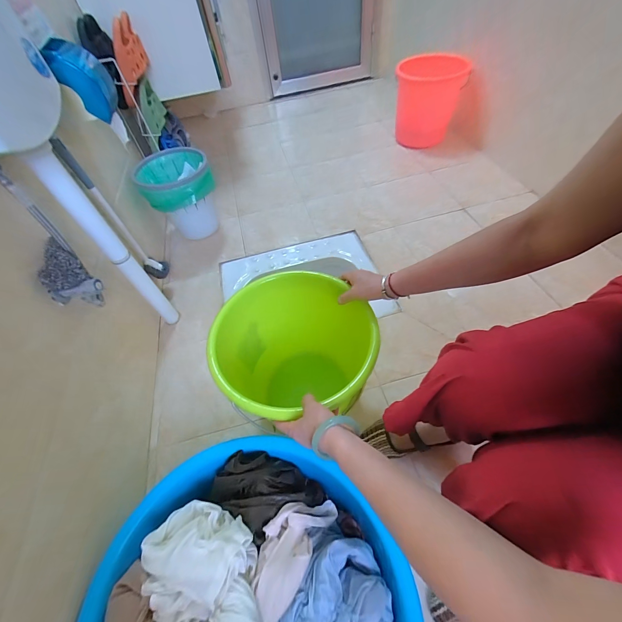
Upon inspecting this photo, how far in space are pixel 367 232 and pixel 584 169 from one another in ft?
2.89

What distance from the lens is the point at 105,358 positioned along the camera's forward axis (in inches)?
25.71

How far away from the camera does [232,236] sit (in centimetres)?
116.3

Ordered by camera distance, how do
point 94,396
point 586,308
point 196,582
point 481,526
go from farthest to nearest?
point 94,396, point 196,582, point 586,308, point 481,526

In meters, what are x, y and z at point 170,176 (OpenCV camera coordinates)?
(-0.540, -0.516, 1.099)

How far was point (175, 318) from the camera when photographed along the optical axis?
938 mm

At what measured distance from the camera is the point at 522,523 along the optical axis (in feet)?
0.76

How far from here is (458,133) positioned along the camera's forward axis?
4.559ft

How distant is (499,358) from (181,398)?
2.620ft

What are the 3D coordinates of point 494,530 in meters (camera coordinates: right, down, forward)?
(0.158, 0.188, 0.246)

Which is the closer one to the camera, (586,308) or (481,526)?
(481,526)

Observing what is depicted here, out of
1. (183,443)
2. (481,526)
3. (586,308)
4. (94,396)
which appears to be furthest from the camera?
(183,443)

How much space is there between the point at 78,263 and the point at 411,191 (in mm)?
1223

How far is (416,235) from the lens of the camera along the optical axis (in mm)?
1101

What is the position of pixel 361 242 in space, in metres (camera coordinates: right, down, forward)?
(0.195, -0.264, 1.110)

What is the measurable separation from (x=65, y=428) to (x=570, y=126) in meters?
1.70

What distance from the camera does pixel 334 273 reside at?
3.648 ft

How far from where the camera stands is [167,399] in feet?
2.66

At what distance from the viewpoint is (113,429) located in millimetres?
612

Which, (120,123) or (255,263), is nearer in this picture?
(120,123)

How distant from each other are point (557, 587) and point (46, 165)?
2.833 feet

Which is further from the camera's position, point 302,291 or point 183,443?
point 183,443

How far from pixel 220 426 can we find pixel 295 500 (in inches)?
12.69
